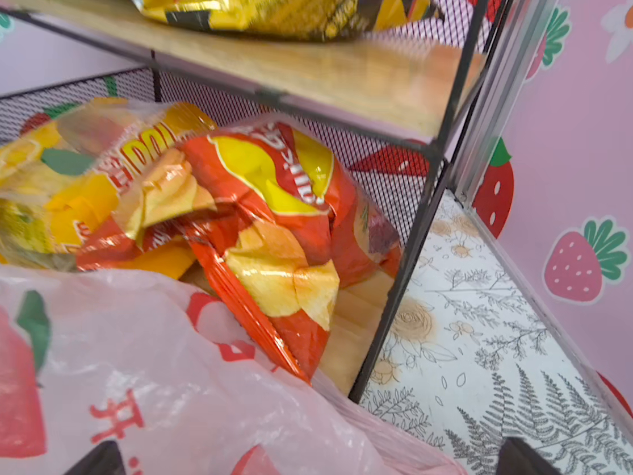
Operator: In terms of distance to the camera, which is greater: the pink plastic bag @ x=8, y=385 or the point at x=397, y=351?
Robot: The point at x=397, y=351
Operator: camera to the point at x=413, y=431 distance pls
Robot: Approximately 0.226 meters
Operator: I'd like the distance from the camera to the point at x=266, y=364.
Robot: Approximately 0.154 meters
Operator: Depth estimate for the point at x=317, y=90, please.
Robot: Approximately 0.160 meters
Operator: Give me the range from the camera to the point at x=121, y=401.
Robot: Approximately 0.127 meters
Operator: The point at x=208, y=417 is how far from the camera?
Robot: Approximately 0.133 meters
Operator: What's the camera depth reading for the point at x=158, y=376?
Robot: Approximately 0.133 meters
